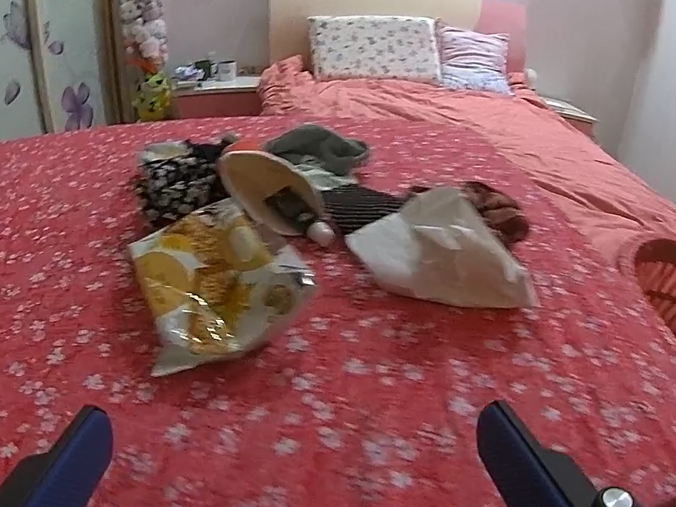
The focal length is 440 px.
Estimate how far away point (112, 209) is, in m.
0.364
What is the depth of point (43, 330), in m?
0.240
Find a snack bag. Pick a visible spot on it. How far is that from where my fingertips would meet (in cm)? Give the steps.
Where the fingertips would meet: at (297, 404), depth ≈ 13.1 cm
Snack bag: at (218, 295), depth ≈ 24.4 cm
Ahead = object depth - fingertip depth = 24.4 - 13.1 = 11.3 cm
Right of the fingertips ≈ -4.4 cm
Down from the fingertips ≈ -3.2 cm
Total distance = √(ahead² + right² + down²) = √(11.3² + (-4.4)² + (-3.2)²) = 12.5 cm
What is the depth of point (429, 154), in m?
0.486
